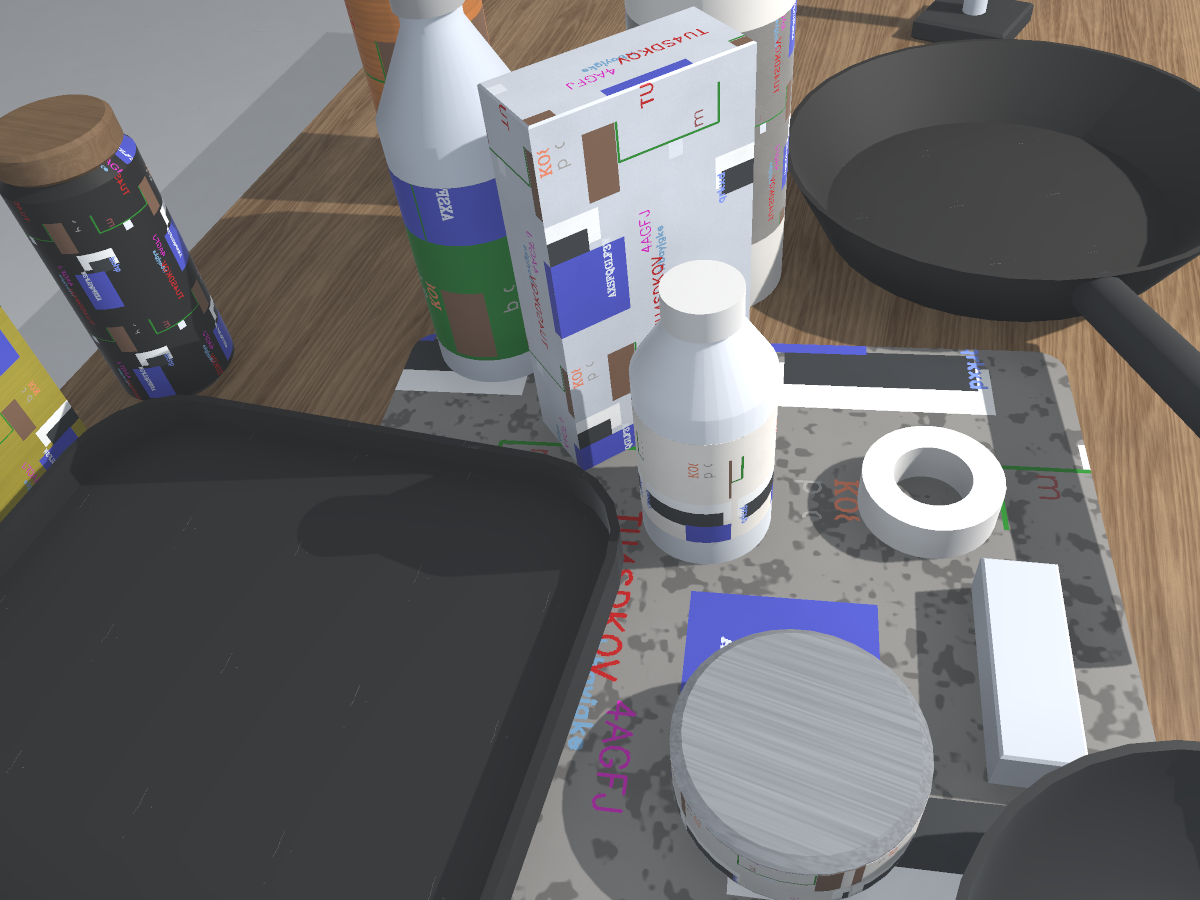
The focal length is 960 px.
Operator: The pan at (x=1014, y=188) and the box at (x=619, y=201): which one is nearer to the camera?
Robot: box
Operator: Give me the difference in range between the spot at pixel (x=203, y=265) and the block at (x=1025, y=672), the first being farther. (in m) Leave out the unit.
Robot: 0.253
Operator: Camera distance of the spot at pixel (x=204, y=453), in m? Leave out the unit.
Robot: 0.473
